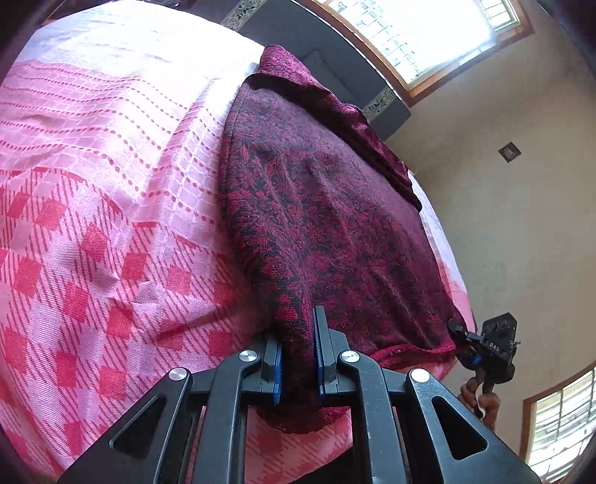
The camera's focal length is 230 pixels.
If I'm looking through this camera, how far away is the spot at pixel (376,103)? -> That's 118.2 centimeters.
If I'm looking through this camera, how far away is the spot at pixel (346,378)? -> That's 7.1 centimeters.
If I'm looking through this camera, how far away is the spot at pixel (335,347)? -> That's 8.3 centimeters.
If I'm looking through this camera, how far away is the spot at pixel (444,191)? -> That's 166.1 centimeters.
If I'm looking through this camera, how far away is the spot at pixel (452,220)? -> That's 156.3 centimeters.
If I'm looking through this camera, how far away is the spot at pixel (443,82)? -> That's 112.2 centimeters.
